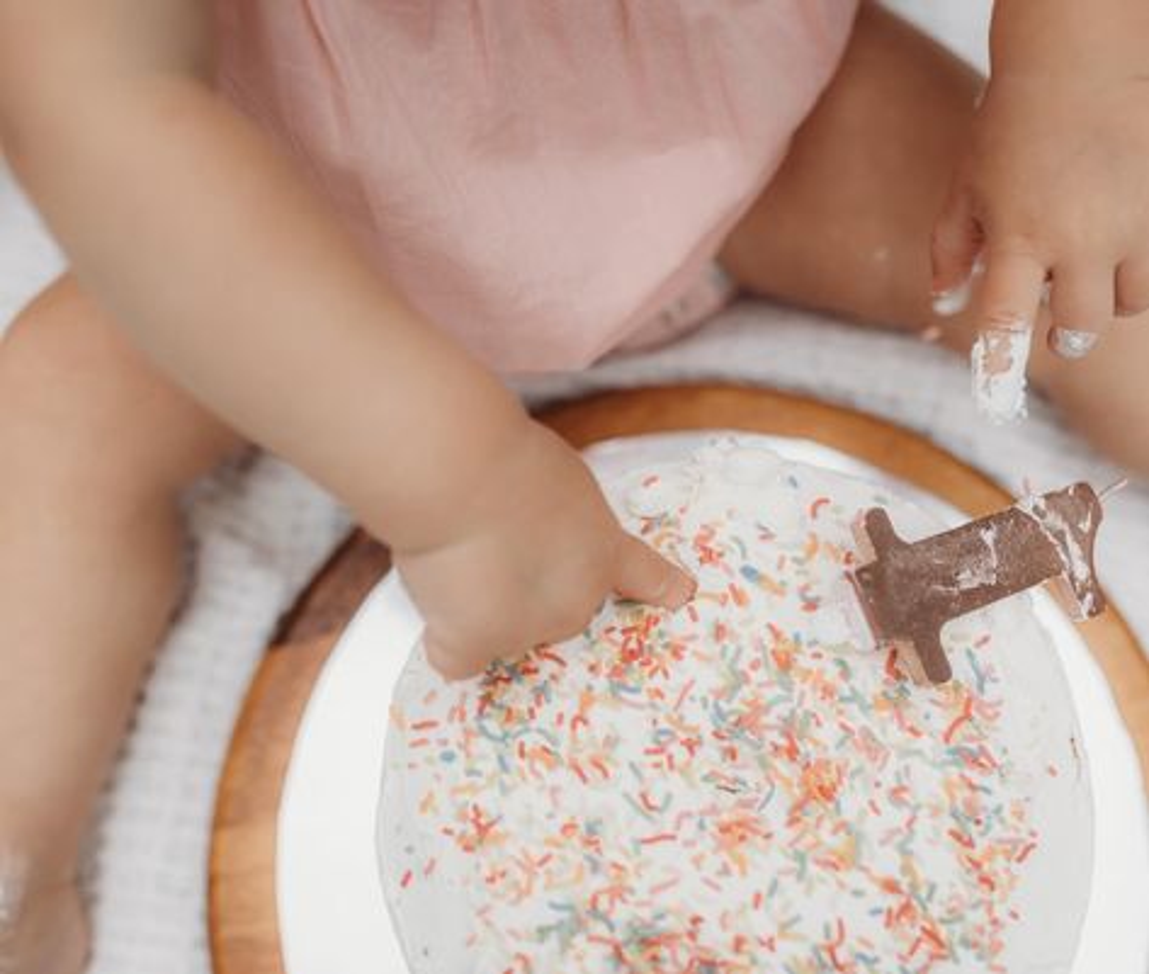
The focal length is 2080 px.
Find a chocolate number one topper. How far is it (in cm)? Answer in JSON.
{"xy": [975, 572], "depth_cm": 45.6}
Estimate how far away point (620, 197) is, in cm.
49.9
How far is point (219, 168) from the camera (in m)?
0.406
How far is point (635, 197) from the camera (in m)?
0.500
